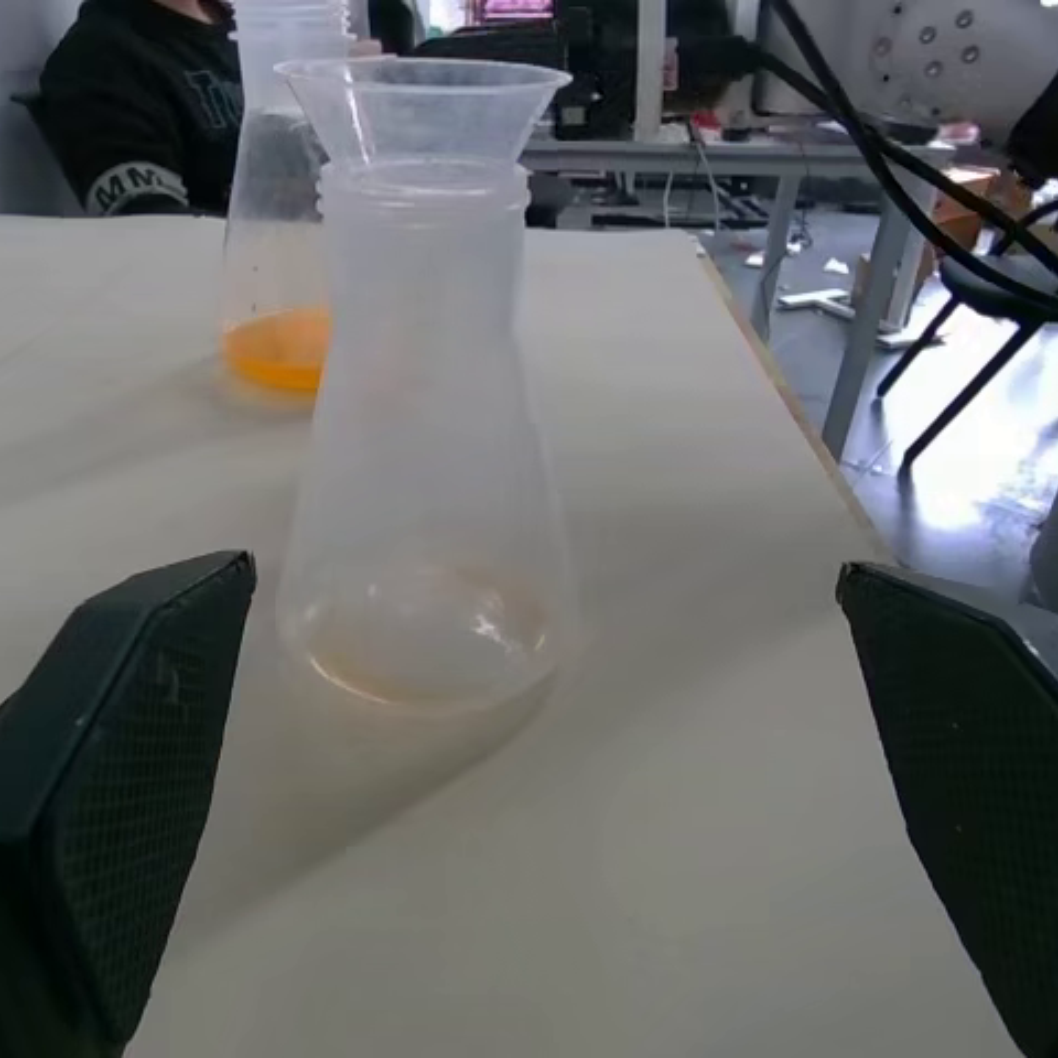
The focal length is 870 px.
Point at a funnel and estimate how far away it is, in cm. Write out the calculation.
Position in the image: (415, 120)
Edges: (303, 110), (543, 110)
Size in the image = 543 - 303 = 240 px
Real size ≈ 5.0 cm
Depth = focal length · real size / size in the image = 870 · 5.0 / 240 = 18.1 cm
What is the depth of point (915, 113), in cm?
30.8
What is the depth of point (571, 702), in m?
0.23
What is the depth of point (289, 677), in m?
0.23
